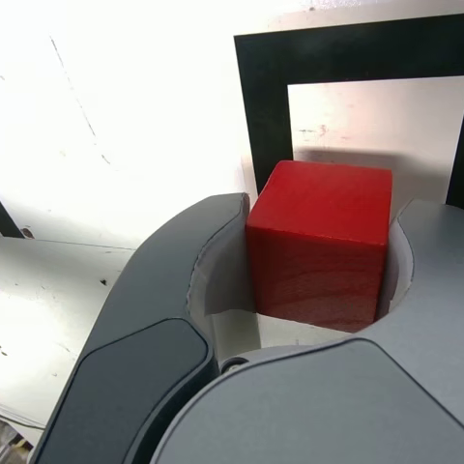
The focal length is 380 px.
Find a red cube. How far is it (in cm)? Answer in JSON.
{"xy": [321, 244], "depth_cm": 10.2}
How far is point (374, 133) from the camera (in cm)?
14.3
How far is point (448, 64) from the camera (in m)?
0.122
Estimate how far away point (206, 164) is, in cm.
17.3
